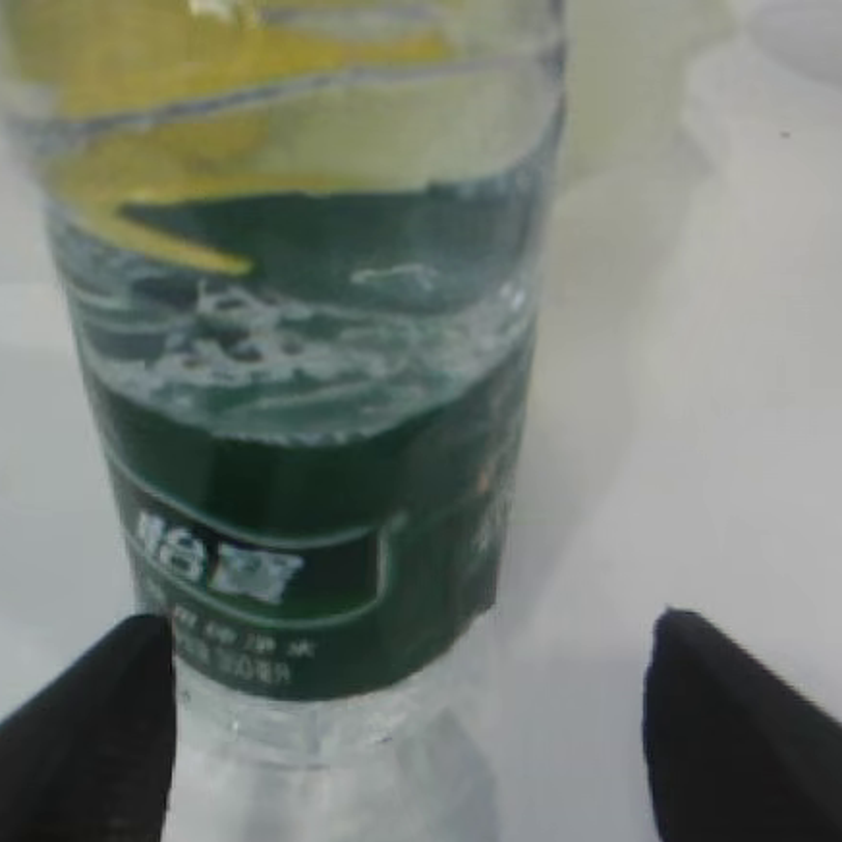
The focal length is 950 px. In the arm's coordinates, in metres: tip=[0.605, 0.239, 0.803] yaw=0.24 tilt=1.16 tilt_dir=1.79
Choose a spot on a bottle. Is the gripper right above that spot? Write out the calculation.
Bottle: at (329, 535)
Where the gripper would land: (389, 838)
Offset right in the picture ≈ -0.011 m
Offset up in the picture ≈ 0.011 m
Picture right, in the arm's axes = (cos(yaw), sin(yaw)) = (cos(0.24), sin(0.24)) = (0.971, 0.238)
Picture up, in the arm's axes = (-sin(yaw), cos(yaw)) = (-0.238, 0.971)
Move = offset right · picture right + offset up · picture up = -0.011 · (0.971, 0.238) + 0.011 · (-0.238, 0.971) = (-0.013, 0.008) m
Target = tip + move = (0.605, 0.239) + (-0.013, 0.008) = (0.592, 0.247) m
Distance to move = √((-0.013)² + 0.008²) = 0.015 m
Lined up (within 0.02 m)? 0.015 < 0.02, so yes
